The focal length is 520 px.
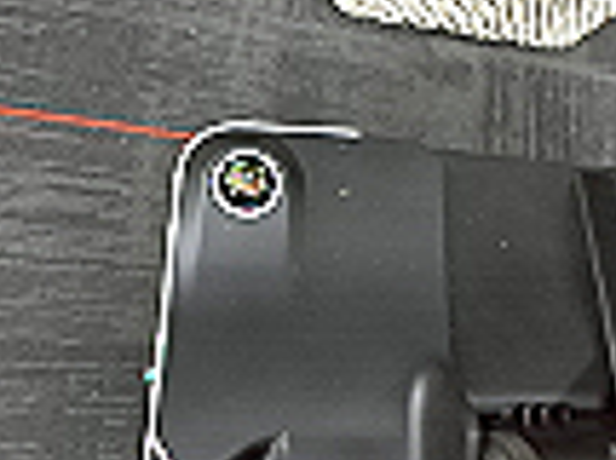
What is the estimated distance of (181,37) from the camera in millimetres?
697

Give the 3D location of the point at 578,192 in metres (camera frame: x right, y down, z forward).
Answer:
(0.287, -0.040, 0.525)

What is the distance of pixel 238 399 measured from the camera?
1.245 ft

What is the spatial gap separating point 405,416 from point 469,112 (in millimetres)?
523

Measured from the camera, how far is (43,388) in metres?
0.624

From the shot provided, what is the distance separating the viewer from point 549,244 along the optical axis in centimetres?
50.2

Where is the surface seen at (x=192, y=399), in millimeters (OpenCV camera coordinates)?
(-82, 122, 375)

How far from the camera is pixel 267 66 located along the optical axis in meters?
0.716

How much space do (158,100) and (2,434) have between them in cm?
43.6

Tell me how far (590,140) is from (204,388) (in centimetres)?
72.9

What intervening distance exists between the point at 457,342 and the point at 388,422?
104 millimetres

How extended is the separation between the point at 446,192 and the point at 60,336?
47.8 centimetres

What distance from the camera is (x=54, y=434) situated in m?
0.621

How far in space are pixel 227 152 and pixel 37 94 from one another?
37.1 centimetres

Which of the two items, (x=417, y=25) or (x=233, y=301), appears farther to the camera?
(x=417, y=25)

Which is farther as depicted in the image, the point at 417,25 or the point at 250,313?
the point at 417,25

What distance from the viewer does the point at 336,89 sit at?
2.400 feet

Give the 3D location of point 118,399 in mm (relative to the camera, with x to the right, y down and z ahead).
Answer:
(-228, 206, 638)

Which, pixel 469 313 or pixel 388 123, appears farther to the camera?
pixel 388 123

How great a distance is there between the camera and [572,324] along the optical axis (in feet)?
1.563

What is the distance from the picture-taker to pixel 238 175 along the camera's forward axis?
41.0 centimetres
